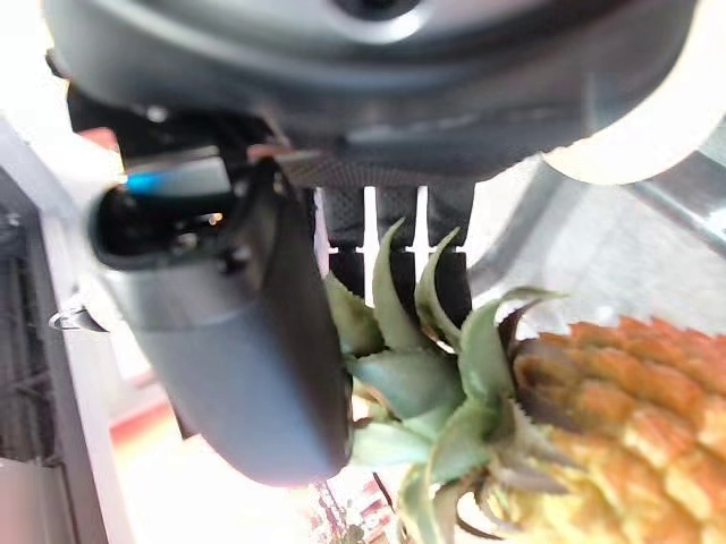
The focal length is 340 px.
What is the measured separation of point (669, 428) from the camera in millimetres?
85

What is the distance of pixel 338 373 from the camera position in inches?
3.27

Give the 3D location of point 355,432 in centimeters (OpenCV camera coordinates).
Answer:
(-0.1, 4.1, 9.5)

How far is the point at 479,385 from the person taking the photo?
96mm

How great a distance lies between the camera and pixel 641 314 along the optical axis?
0.388 metres

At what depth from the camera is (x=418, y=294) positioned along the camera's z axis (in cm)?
11.1

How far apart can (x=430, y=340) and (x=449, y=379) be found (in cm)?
1.2

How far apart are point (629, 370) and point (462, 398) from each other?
0.161ft

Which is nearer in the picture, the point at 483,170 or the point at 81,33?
the point at 81,33

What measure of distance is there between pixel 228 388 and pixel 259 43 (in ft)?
0.176

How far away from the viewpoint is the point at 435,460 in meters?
0.093

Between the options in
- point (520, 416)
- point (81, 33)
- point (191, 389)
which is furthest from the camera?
point (520, 416)

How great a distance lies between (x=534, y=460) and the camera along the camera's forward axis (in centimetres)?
8.7

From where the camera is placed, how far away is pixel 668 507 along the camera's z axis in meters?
0.077

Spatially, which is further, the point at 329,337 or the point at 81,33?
the point at 329,337

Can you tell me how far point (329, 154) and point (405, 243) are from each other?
70 millimetres

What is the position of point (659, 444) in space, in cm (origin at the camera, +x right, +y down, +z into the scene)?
(7.3, 3.9, 8.3)

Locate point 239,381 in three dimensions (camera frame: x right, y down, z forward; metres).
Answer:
(-0.022, 0.017, 0.062)

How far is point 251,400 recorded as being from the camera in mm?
65

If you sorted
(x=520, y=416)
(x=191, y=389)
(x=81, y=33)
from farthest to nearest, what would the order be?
1. (x=520, y=416)
2. (x=191, y=389)
3. (x=81, y=33)

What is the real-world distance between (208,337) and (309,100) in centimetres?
4.0

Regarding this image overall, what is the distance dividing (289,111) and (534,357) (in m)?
0.096

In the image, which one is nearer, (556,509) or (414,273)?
(556,509)
